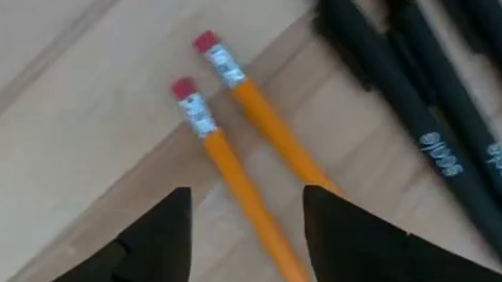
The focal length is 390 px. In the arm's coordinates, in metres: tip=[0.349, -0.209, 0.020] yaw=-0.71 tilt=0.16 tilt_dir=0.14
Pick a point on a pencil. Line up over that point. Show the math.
Pencil: pixel (193, 103)
Spot straight below the gripper: (231, 173)
Gap right in the image ≈ -0.012 m
Gap up in the image ≈ 0.024 m
Image right, in the arm's axes = (cos(yaw), sin(yaw)) = (cos(-0.71), sin(-0.71)) = (0.758, -0.652)
Image up, in the arm's axes = (-sin(yaw), cos(yaw)) = (0.652, 0.758)
Move = gap right × image right + gap up × image up = -0.012 × (0.758, -0.652) + 0.024 × (0.652, 0.758) = (0.007, 0.026) m
New position = tip + move = (0.349, -0.209) + (0.007, 0.026) = (0.356, -0.183) m
Distance to move = √(0.007² + 0.026²) = 0.027 m
Lined up to begin with (within 0.02 m)? 0.027 ≥ 0.02, so no
